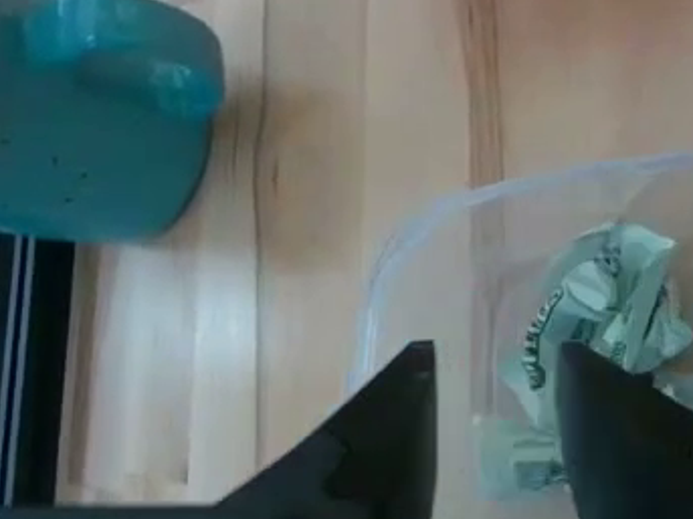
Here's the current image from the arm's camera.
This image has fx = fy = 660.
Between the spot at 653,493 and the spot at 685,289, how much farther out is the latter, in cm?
It's 10.0 centimeters farther away.
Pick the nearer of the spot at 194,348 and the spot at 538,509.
The spot at 538,509 is closer to the camera.
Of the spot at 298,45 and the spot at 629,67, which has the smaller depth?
The closer one is the spot at 629,67.
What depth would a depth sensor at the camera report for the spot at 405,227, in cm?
Somewhere near 22.6 centimeters.
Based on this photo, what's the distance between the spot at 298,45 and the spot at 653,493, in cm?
~23.9 centimeters
